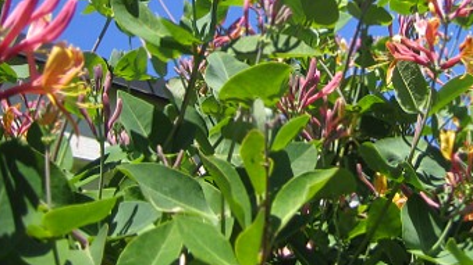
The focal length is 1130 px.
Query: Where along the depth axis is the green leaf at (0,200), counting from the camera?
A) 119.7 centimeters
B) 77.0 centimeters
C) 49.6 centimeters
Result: C
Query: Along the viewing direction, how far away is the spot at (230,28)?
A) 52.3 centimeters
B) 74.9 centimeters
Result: B
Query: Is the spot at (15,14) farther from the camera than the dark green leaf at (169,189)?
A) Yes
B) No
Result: B
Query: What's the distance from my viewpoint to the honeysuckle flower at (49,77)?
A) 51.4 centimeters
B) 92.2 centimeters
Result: A
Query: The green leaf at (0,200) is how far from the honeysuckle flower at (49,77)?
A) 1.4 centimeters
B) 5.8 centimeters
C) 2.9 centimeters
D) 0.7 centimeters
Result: B
